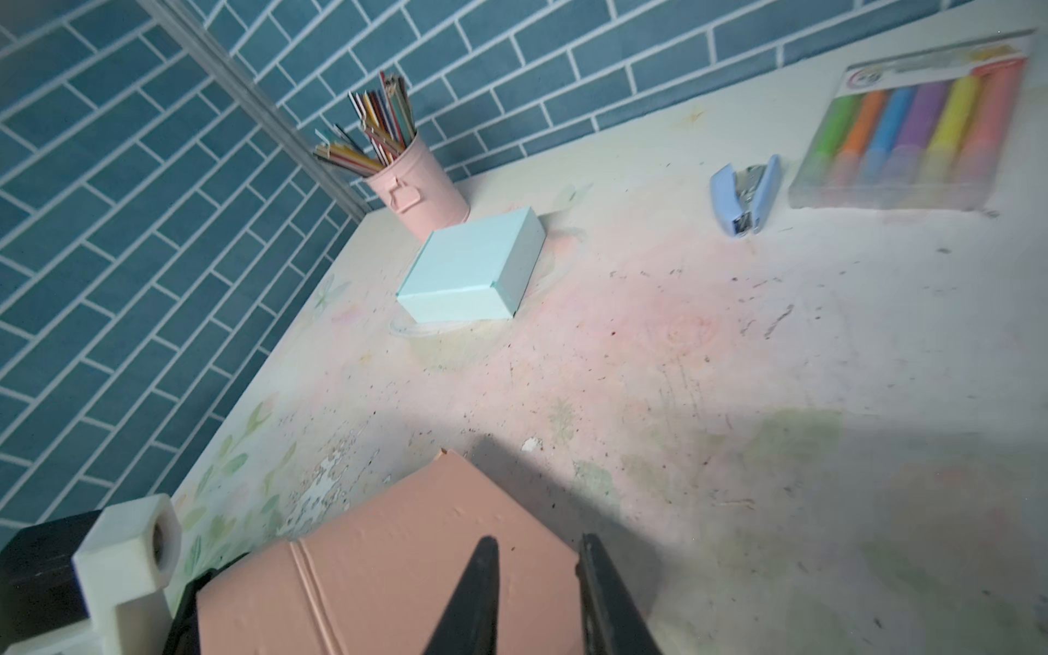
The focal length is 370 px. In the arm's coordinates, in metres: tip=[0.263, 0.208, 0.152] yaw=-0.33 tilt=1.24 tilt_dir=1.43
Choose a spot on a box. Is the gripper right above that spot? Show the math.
Box: pixel (467, 278)
Going straight down, the gripper lands at: (664, 619)
Error right in the image ≈ -0.118 m
Error up in the image ≈ 0.268 m
Image right, in the arm's axes = (cos(yaw), sin(yaw)) = (cos(-0.33), sin(-0.33)) = (0.946, -0.324)
Image up, in the arm's axes = (-sin(yaw), cos(yaw)) = (0.324, 0.946)
Move = error right × image right + error up × image up = -0.118 × (0.946, -0.324) + 0.268 × (0.324, 0.946) = (-0.025, 0.292) m
New position = tip + move = (0.263, 0.208) + (-0.025, 0.292) = (0.238, 0.500) m
Length of the move = √((-0.025)² + 0.292²) = 0.293 m
Lined up (within 0.02 m)? 0.293 ≥ 0.02, so no
